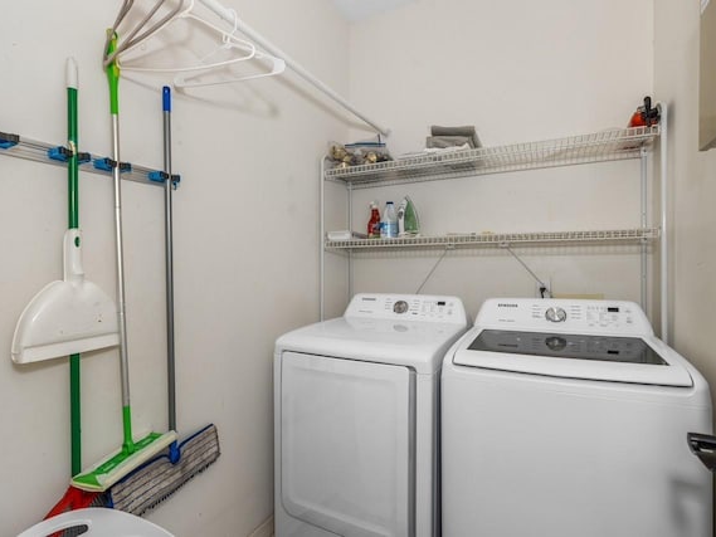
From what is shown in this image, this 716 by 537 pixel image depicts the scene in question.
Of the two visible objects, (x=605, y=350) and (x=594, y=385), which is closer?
(x=594, y=385)

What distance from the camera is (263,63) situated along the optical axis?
164 centimetres

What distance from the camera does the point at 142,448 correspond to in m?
1.10

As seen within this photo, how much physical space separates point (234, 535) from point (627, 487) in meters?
1.45

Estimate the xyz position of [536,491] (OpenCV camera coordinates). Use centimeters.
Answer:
(53, 66, 104)

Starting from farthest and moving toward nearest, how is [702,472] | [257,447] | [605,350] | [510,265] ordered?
[510,265]
[257,447]
[605,350]
[702,472]

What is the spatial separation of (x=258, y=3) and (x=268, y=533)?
2384mm

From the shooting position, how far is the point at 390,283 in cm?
227

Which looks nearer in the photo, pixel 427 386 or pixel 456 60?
pixel 427 386

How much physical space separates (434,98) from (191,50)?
1355 mm

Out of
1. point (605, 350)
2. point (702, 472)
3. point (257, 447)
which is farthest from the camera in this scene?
point (257, 447)

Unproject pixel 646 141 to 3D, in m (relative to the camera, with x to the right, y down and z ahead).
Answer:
(1.31, -0.58, 1.57)

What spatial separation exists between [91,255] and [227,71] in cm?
90

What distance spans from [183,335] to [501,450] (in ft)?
3.69

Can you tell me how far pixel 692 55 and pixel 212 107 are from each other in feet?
5.55

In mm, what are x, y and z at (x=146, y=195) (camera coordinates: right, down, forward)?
(-677, -235, 1198)

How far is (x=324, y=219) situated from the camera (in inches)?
82.1

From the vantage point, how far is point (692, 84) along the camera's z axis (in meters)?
1.15

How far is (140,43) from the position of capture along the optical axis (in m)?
1.08

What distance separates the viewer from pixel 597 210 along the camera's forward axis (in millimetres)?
1751

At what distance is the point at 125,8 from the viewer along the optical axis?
990 millimetres

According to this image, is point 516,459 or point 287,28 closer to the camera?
point 516,459

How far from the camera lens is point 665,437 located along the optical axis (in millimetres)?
895
